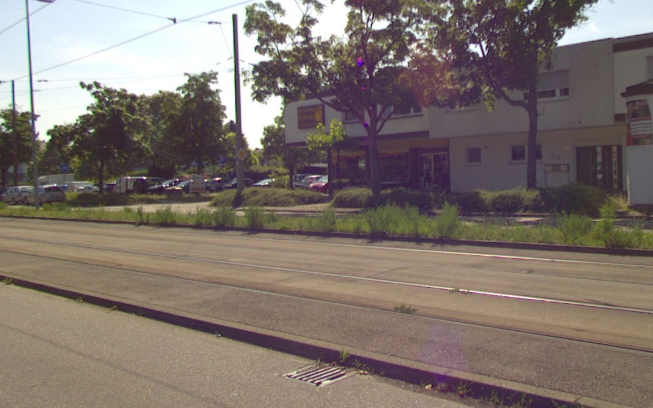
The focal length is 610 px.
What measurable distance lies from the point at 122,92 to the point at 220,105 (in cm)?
743

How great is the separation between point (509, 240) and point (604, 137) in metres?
20.0

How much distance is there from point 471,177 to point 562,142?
5.53m

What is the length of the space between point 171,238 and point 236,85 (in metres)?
19.1

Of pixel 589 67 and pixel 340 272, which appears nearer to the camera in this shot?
pixel 340 272

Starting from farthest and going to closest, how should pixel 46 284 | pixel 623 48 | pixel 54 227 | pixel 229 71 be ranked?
pixel 229 71 > pixel 623 48 > pixel 54 227 > pixel 46 284

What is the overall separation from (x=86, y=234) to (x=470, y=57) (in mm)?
13900

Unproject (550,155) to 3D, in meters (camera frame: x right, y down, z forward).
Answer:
(11.45, -2.42, 30.65)

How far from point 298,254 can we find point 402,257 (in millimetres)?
2198

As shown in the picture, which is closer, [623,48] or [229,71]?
[623,48]

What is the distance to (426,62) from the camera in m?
29.2

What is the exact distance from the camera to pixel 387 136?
35.6m

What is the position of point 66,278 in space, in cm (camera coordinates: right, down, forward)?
(-425, 118, 1046)

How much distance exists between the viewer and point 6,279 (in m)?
10.8

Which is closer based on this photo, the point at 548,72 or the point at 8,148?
the point at 548,72

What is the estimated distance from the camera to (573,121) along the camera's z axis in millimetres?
27671

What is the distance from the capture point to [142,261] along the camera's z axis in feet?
40.0

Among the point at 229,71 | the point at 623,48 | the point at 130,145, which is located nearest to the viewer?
the point at 623,48

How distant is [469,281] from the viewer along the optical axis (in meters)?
8.27

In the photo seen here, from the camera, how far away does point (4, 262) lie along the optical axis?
1308 centimetres

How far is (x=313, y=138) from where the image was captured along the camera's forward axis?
115ft

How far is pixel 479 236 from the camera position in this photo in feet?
40.5

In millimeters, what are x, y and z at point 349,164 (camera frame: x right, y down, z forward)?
(1662, -2729, 43011)
